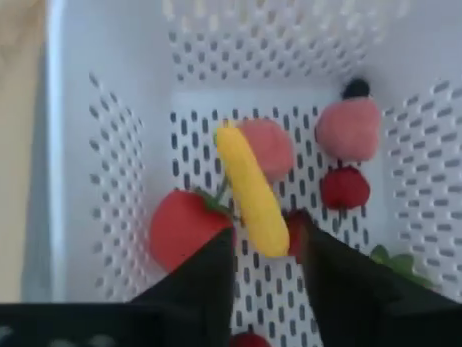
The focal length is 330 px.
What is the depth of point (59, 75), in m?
0.084
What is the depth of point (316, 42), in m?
0.142
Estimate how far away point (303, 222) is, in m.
0.156
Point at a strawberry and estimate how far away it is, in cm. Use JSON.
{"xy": [187, 223], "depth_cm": 13.4}
